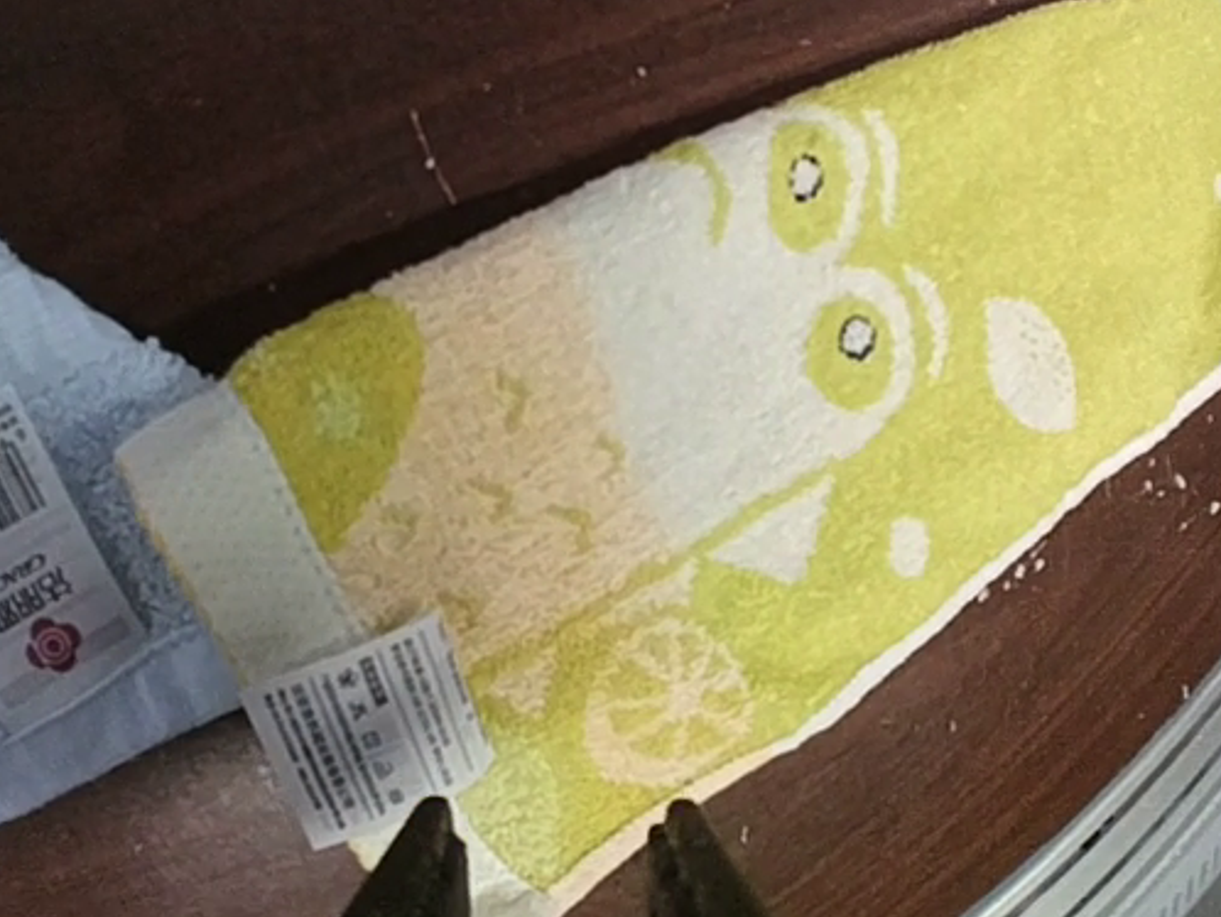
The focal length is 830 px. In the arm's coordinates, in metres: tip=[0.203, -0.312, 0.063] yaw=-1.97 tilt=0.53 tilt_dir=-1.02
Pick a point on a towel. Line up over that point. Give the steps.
Towel: at (699, 435)
Where the gripper would land: (482, 729)
Gap right in the picture ≈ 0.044 m
Gap up in the picture ≈ 0.048 m
Picture right, in the arm's axes = (cos(yaw), sin(yaw)) = (cos(-1.97), sin(-1.97)) = (-0.389, -0.921)
Picture up, in the arm's axes = (-sin(yaw), cos(yaw)) = (0.921, -0.389)
Move = gap right × picture right + gap up × picture up = 0.044 × (-0.389, -0.921) + 0.048 × (0.921, -0.389) = (0.027, -0.059) m
New position = tip + move = (0.203, -0.312) + (0.027, -0.059) = (0.230, -0.371) m
Length of the move = √(0.027² + (-0.059)²) = 0.065 m
Lined up before the move (within 0.02 m)? 0.065 ≥ 0.02, so no
